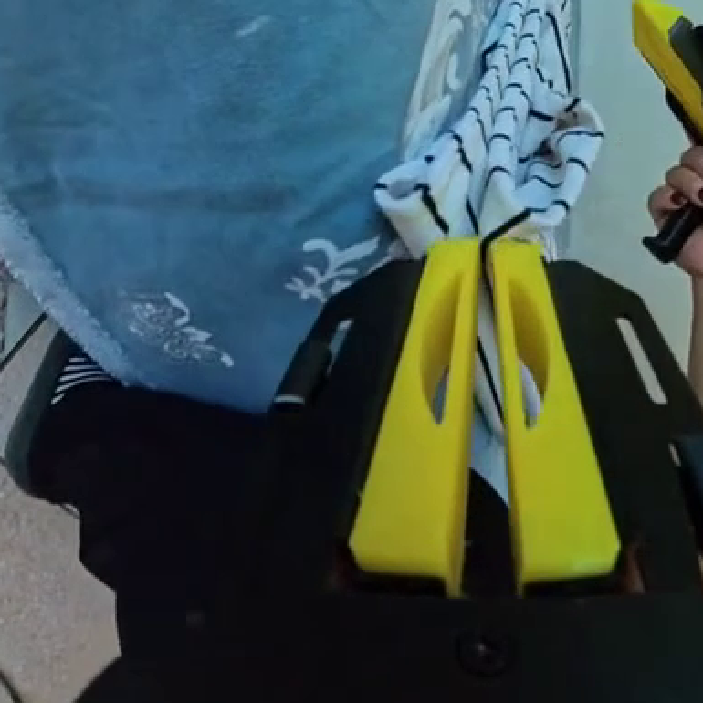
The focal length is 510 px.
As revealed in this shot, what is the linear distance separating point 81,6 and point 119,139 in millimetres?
59

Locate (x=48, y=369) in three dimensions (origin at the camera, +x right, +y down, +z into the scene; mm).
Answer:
(-361, 33, 566)

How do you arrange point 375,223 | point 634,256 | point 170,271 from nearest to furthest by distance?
point 375,223
point 170,271
point 634,256

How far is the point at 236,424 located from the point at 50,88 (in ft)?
0.920

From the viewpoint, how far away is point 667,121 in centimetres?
91.8

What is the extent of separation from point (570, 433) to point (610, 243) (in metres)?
1.405

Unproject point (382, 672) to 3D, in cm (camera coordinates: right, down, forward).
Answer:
(0.2, 3.6, 5.3)

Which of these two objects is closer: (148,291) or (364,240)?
(364,240)

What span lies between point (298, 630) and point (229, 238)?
0.602ft

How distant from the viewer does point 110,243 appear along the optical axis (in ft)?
0.868

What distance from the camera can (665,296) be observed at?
131.9cm

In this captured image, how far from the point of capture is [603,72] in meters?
0.903

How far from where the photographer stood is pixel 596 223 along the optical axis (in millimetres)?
1235

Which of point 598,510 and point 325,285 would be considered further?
point 325,285

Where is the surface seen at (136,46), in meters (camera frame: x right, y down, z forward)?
(-0.080, -0.099, 0.151)

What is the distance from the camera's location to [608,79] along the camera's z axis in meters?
0.911

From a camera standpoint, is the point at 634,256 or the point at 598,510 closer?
the point at 598,510

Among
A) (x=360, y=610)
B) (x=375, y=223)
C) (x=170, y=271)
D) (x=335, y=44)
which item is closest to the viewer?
(x=360, y=610)

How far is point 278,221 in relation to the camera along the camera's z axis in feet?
0.645

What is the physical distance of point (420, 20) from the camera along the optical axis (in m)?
0.149

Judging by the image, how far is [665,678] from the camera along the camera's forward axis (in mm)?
44

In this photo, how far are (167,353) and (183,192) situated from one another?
17.8 cm

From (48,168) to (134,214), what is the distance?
0.198 ft
